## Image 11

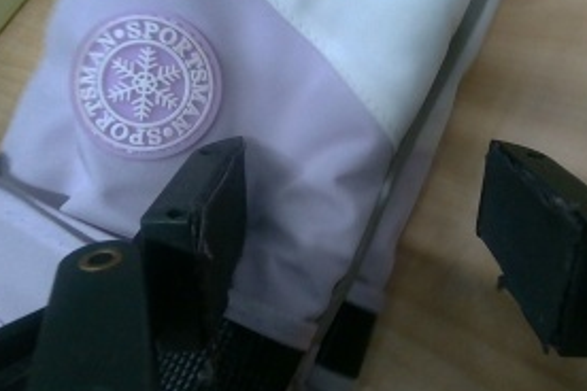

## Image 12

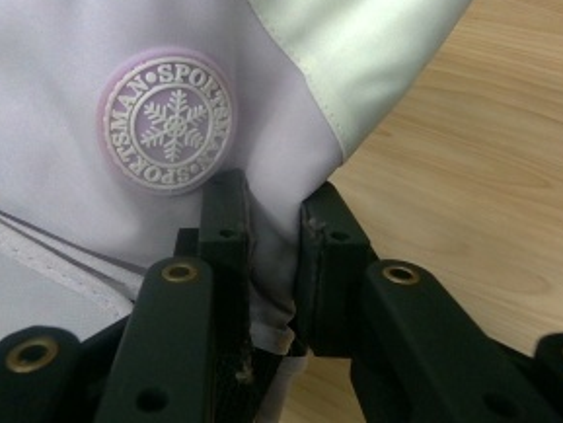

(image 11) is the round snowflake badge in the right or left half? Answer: left
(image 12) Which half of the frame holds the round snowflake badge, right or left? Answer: left
